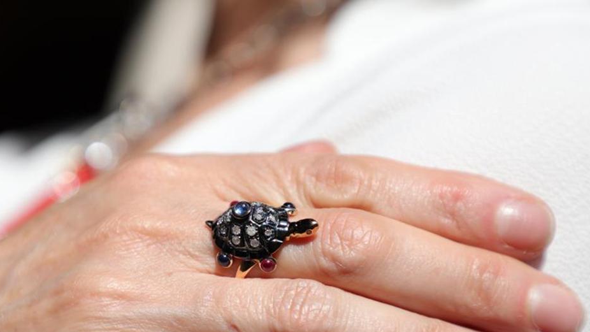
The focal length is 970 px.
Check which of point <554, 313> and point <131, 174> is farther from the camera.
point <131, 174>
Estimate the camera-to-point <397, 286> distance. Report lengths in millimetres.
210 mm
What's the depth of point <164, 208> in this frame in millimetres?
234 mm
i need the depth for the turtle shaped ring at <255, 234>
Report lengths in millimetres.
216 mm
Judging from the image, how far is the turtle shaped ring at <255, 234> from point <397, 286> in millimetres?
33 mm
